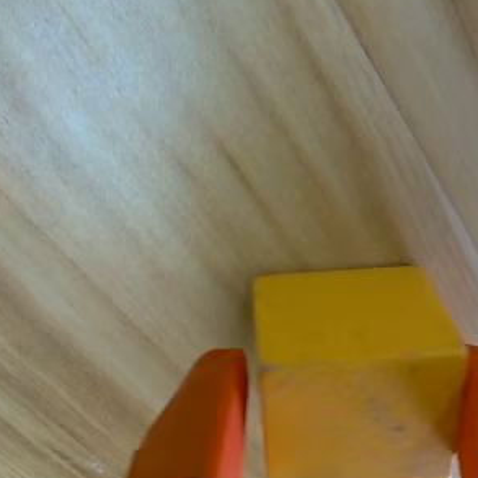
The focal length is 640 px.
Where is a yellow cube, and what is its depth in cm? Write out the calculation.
Location: (359, 348)
Edge pixels: (261, 393), (463, 379)
Span in the image = √((463 - 261)² + (393 - 379)²) = 202 px
Real span ≈ 3.9 cm
Distance = focal length · real span / span in the image = 640 · 3.9 / 202 = 12.4 cm
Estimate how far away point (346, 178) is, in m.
0.141
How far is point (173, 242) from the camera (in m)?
0.145
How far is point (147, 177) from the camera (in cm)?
13.6
